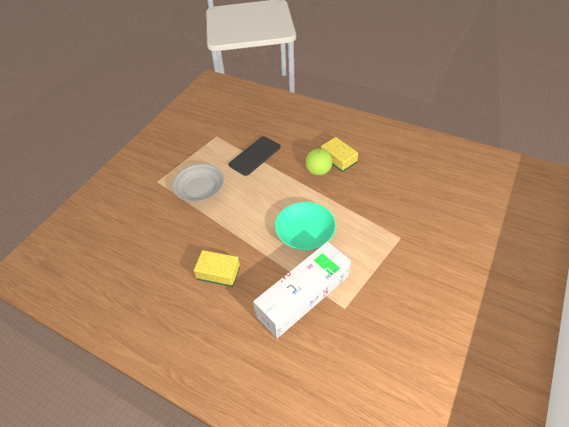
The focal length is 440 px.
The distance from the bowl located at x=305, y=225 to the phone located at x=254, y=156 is 0.29 m.
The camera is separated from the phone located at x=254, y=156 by 1.26 m.
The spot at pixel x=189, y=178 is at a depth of 1.21 m.
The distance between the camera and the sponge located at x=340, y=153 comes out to 1.21 m.
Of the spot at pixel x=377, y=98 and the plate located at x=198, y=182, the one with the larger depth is the spot at pixel x=377, y=98.
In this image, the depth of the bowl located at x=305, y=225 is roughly 1.10 m.
